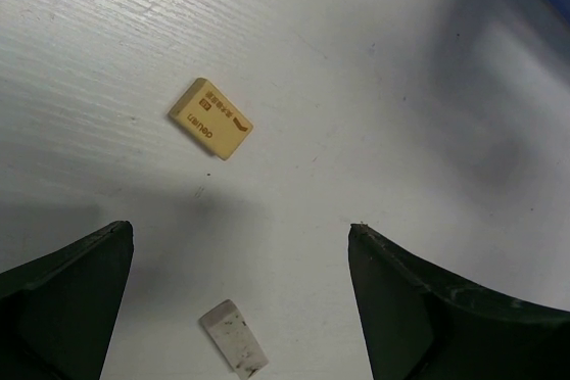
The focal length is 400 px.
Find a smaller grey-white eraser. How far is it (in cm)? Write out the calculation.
Position in the image: (225, 325)
Edges: (221, 350), (250, 330)
Apparent size = √((250 - 221)² + (350 - 330)²) = 35 px
Real size ≈ 2.0 cm
Distance from the camera = focal length · real size / apparent size = 400 · 2.0 / 35 = 22.9 cm
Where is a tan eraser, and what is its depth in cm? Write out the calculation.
Position in the image: (202, 110)
Edges: (183, 94), (240, 142)
Apparent size = √((240 - 183)² + (142 - 94)²) = 75 px
Real size ≈ 3.4 cm
Distance from the camera = focal length · real size / apparent size = 400 · 3.4 / 75 = 18.1 cm
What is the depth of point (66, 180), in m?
0.170
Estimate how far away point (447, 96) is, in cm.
26.3
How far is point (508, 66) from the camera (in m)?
0.281
